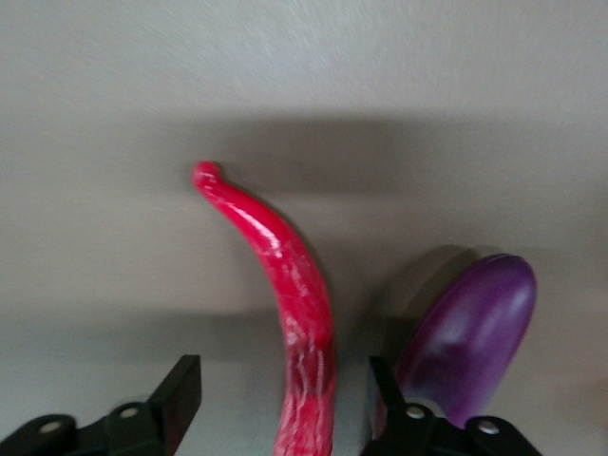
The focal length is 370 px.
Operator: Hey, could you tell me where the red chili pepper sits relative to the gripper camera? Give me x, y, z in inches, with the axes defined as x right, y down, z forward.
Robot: [0.0, 1.4, 6.2]
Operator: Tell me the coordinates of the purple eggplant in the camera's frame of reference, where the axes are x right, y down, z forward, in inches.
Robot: [2.4, 2.1, 5.8]
